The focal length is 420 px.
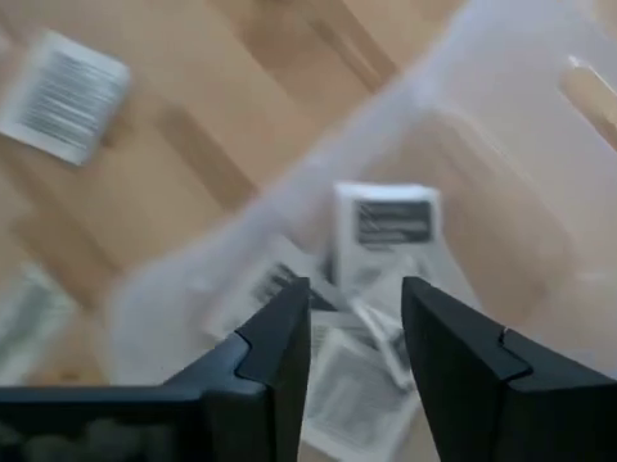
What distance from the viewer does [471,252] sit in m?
0.21

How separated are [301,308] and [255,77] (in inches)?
6.51

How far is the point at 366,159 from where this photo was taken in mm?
214

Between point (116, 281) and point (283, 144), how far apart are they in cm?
10.4

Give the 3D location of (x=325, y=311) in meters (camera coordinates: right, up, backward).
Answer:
(0.008, -0.037, -0.191)

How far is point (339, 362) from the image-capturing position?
0.19 metres

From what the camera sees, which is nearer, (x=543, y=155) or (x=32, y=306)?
(x=32, y=306)

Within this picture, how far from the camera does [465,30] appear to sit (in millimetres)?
228

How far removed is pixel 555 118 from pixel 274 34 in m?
0.16

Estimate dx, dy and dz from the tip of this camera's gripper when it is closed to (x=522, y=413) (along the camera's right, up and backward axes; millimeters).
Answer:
(14, -7, 54)

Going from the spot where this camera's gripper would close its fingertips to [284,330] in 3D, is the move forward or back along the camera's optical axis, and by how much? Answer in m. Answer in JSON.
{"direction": "back", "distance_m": 0.034}

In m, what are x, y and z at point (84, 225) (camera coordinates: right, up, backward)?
(-0.107, 0.003, -0.204)

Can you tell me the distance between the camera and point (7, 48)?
8.39 inches

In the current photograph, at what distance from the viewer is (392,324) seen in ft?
0.63

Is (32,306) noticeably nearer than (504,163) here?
Yes

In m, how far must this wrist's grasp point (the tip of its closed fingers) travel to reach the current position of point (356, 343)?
0.09

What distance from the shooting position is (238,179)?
0.690 ft

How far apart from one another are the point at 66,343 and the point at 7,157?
0.09 m

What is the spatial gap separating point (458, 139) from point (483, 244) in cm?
5.7

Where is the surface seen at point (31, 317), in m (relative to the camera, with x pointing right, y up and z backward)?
(-0.127, -0.040, -0.196)

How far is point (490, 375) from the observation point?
0.06m

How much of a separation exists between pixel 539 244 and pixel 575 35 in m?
0.12

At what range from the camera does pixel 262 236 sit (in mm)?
206

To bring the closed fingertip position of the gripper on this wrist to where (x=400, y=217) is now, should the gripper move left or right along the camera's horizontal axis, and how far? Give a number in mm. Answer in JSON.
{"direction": "right", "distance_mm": 29}
